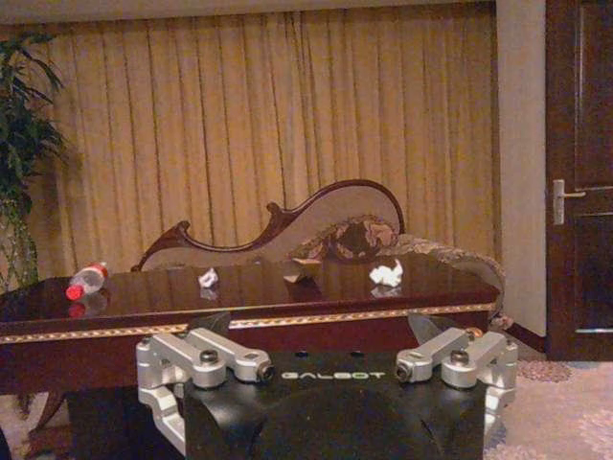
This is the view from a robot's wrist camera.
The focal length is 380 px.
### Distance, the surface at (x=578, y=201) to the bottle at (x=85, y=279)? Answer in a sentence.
Measured point to point, the surface at (x=578, y=201) and the bottle at (x=85, y=279) are 7.4 ft apart.

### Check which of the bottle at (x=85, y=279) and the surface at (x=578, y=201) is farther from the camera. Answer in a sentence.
Of the bottle at (x=85, y=279) and the surface at (x=578, y=201), the one with the larger depth is the surface at (x=578, y=201).

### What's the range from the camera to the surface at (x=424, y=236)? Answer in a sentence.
The image puts the surface at (x=424, y=236) at a depth of 9.6 ft.

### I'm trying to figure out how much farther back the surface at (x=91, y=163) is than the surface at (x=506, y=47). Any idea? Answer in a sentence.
Along the optical axis, the surface at (x=91, y=163) is offset behind the surface at (x=506, y=47) by 1.5 ft.

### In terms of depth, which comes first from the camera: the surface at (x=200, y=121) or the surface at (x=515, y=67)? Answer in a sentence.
Weighing the surface at (x=200, y=121) against the surface at (x=515, y=67) for camera distance, the nearer is the surface at (x=515, y=67).

